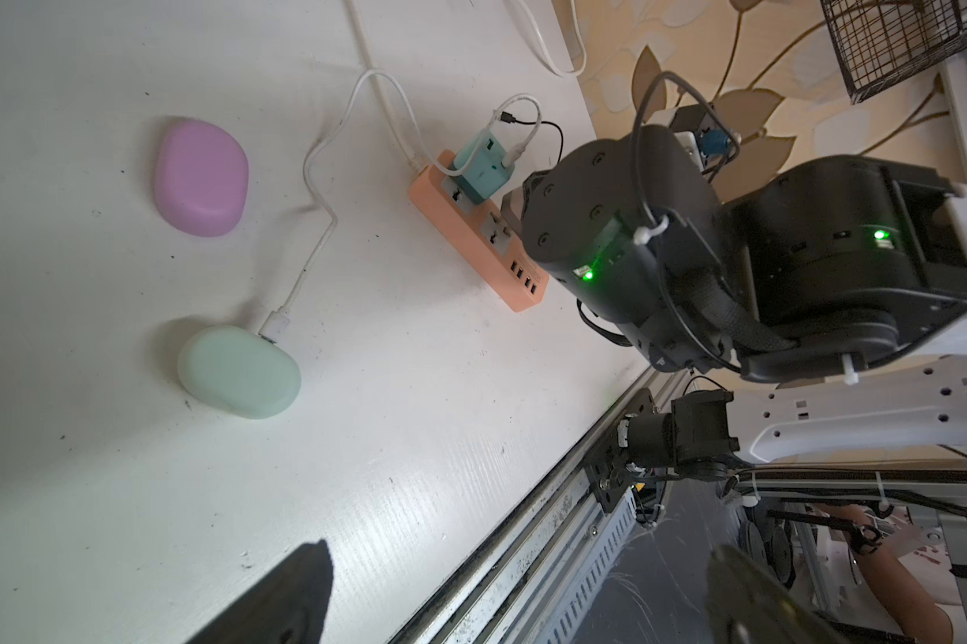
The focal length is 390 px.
**Question:** Please estimate how far the mint-green earbud case located at (238, 372) lies ahead of the gripper tips along its pointing axis. (in cm)
**Answer:** roughly 11.8 cm

**Question:** Robot: what's my move to the lilac earbud case located at (201, 176) in my own frame, on all axes (cm)?
**Answer:** 17.6 cm left; 6.9 cm up; 16.9 cm forward

**Question:** Before grasping, in my camera's picture, do I need to go up or down to point straight at the teal adapter located at (474, 171)?
**Answer:** up

**Question:** distance camera the teal adapter located at (474, 171)
(in cm)
**Answer:** roughly 32.6 cm

**Question:** The mint-green earbud case located at (238, 372) is on the left or the right of the end effector?
**Answer:** left

**Question:** left/right distance from the fingertips to the teal adapter located at (474, 171)
(in cm)
**Answer:** 3.6 cm left

